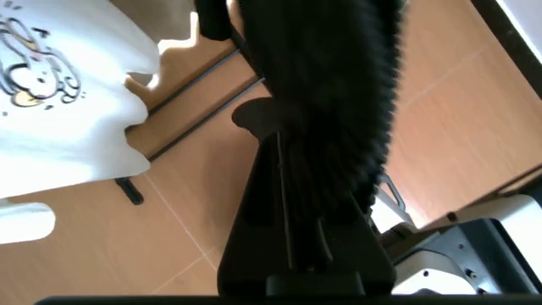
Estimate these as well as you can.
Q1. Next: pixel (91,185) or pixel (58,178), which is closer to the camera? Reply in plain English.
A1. Comparing pixel (91,185) with pixel (58,178), the nearer to the camera is pixel (58,178).

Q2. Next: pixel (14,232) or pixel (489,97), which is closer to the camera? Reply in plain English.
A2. Comparing pixel (14,232) with pixel (489,97), the nearer to the camera is pixel (14,232).

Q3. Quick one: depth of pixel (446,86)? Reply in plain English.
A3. Pixel (446,86) sits 1.25 m from the camera.

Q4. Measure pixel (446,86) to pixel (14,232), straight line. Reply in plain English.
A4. The estimated distance from pixel (14,232) to pixel (446,86) is 1.50 m.

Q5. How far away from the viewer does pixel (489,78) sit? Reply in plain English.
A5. The camera is separated from pixel (489,78) by 1.26 m.

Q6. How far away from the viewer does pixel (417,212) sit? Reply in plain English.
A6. Pixel (417,212) appears at a camera distance of 1.21 m.

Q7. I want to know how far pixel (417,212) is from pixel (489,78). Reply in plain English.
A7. The segment joining pixel (417,212) and pixel (489,78) has a length of 0.70 m.

